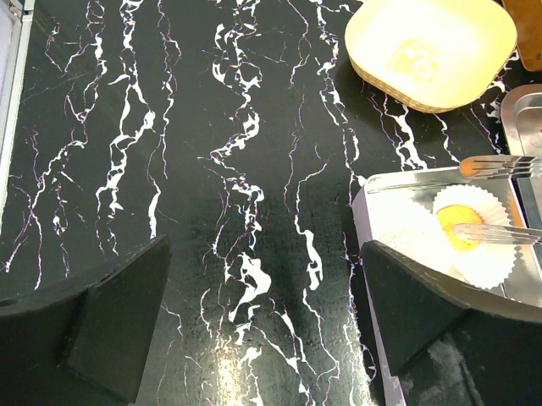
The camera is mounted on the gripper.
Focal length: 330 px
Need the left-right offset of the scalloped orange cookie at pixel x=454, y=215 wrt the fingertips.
Measured sideways from the fingers, the position of the scalloped orange cookie at pixel x=454, y=215 is 15.8 centimetres to the right.
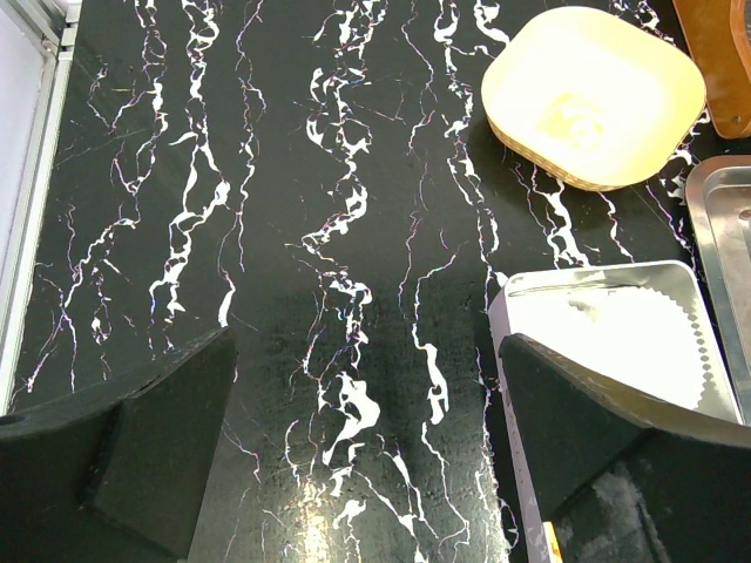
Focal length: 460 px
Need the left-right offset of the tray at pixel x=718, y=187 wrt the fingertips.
Measured sideways from the fingers, the position of the tray at pixel x=718, y=187 is 25.7 centimetres to the right.
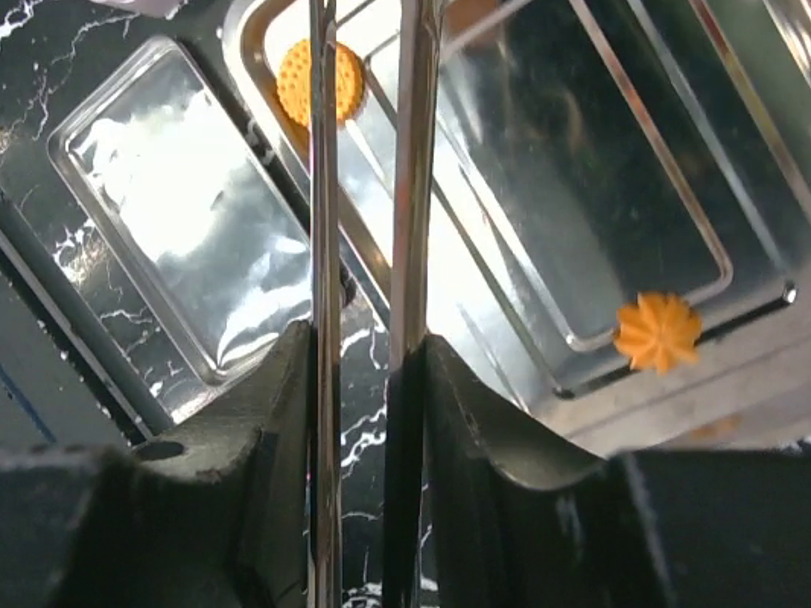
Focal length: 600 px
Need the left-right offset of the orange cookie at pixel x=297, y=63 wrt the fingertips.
Measured sideways from the fingers, the position of the orange cookie at pixel x=297, y=63 is 4.1 centimetres to the left.
